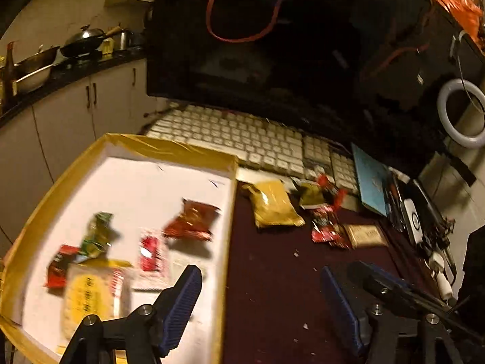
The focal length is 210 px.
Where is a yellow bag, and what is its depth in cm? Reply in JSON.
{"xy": [274, 203], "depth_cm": 26.9}
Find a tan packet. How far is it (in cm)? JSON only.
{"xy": [367, 234], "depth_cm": 30.6}
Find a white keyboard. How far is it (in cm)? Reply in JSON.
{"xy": [236, 139], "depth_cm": 34.6}
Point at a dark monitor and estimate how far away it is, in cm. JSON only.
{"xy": [257, 47], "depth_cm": 28.9}
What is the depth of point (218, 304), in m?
0.149
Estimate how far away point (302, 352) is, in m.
0.169
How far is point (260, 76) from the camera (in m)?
0.336
